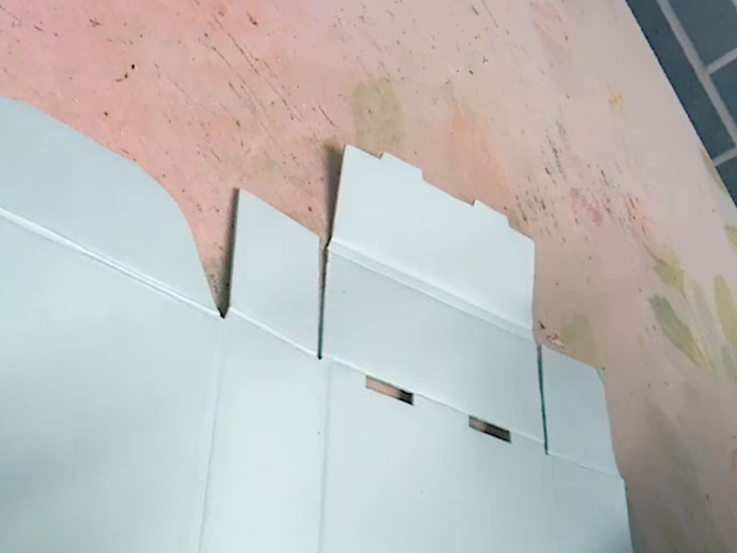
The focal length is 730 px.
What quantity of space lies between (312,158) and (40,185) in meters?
0.11

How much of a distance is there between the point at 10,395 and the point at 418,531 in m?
0.14

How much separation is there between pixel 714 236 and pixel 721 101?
16.2 cm

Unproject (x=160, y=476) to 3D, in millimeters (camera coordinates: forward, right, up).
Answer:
(180, -55, -49)

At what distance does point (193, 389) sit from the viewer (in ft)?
0.65

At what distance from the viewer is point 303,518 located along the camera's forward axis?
8.18 inches

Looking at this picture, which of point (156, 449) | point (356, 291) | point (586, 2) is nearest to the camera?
point (156, 449)

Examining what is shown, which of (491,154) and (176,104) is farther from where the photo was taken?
(491,154)

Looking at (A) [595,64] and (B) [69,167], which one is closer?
(B) [69,167]

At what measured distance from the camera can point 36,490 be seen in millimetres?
155

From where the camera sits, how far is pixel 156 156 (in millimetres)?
222

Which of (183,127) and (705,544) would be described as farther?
(705,544)

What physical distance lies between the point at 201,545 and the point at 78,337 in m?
0.06

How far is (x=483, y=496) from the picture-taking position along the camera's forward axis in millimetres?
271

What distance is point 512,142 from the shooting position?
396 millimetres

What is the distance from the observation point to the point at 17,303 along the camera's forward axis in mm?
170

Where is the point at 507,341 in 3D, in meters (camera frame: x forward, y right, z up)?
(0.318, 0.053, -0.027)

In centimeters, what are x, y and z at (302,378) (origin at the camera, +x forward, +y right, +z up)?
(22.9, -2.3, -3.1)

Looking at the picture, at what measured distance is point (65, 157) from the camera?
19.7cm

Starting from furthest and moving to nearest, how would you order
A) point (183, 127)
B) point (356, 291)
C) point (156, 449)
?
point (356, 291)
point (183, 127)
point (156, 449)

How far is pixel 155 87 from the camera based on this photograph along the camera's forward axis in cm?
23.4

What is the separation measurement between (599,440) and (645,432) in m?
0.05

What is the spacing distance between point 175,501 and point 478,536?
0.399ft
